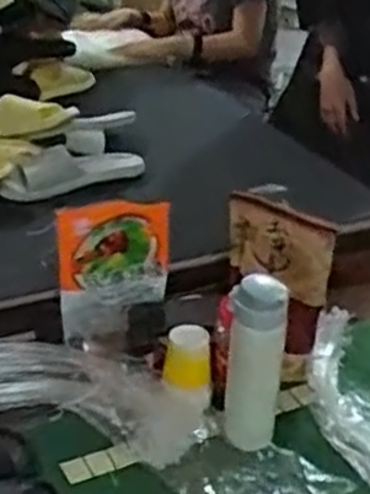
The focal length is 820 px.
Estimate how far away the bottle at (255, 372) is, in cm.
102.7
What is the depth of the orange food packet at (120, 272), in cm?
118.6
